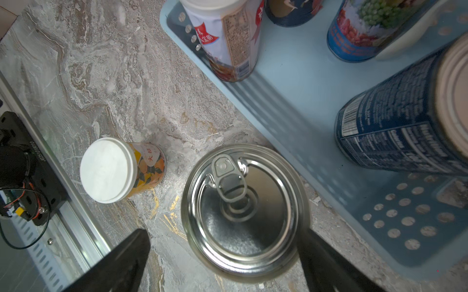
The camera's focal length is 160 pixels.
the silver-topped can at pixel 244,212 / the blue basket at pixel 291,83 distance - 0.172 m
the marble table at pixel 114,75 z distance from camera - 0.268 m
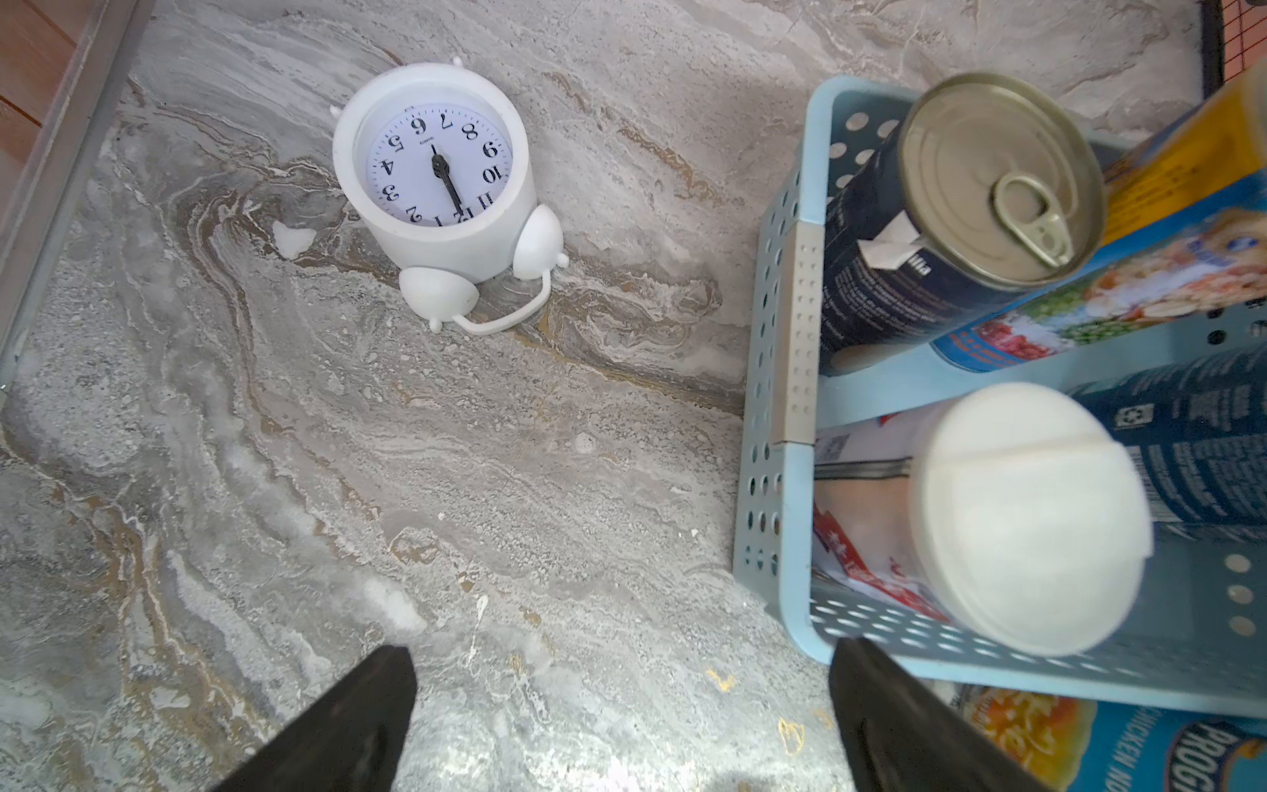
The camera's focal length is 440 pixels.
the small white clock z distance from camera - 0.211 m
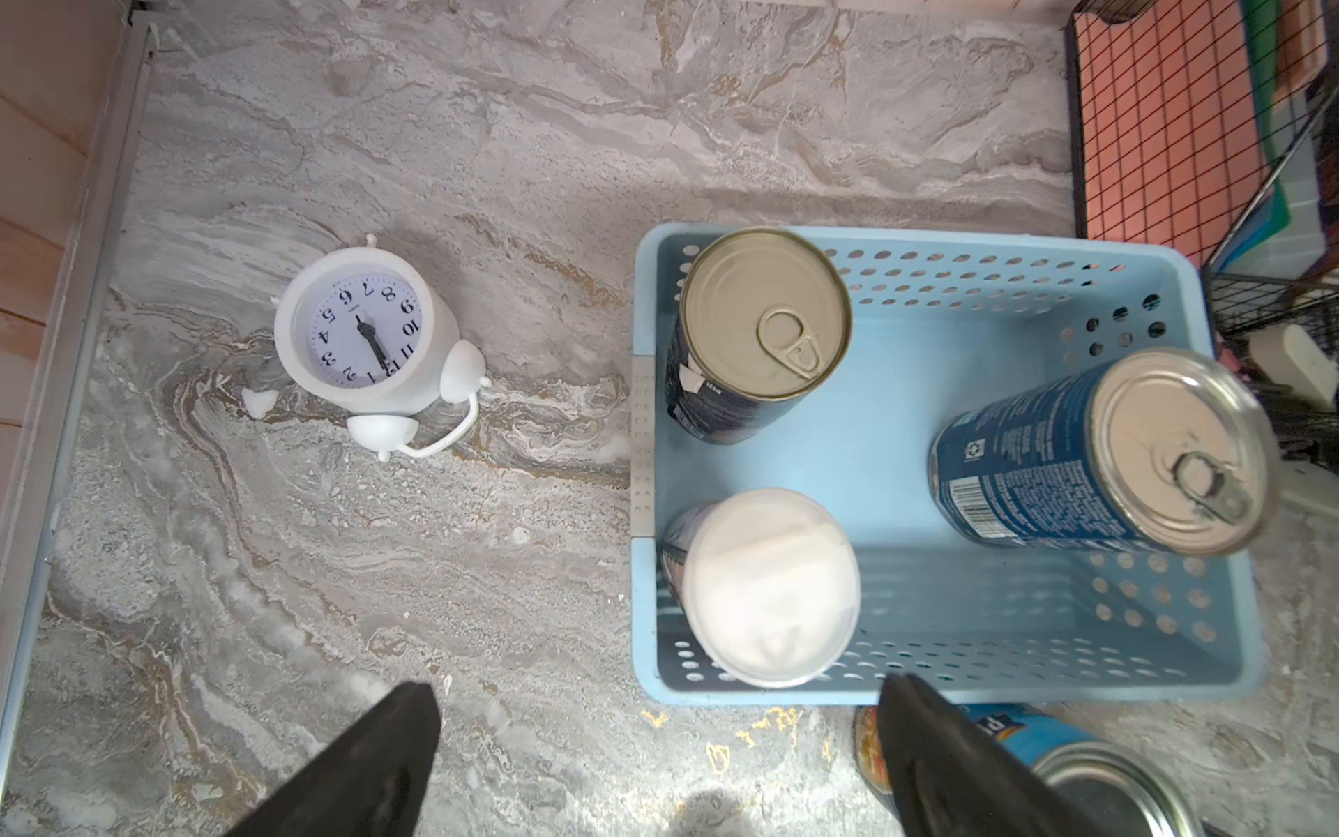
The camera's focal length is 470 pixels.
the white alarm clock z distance from camera - 0.271 m
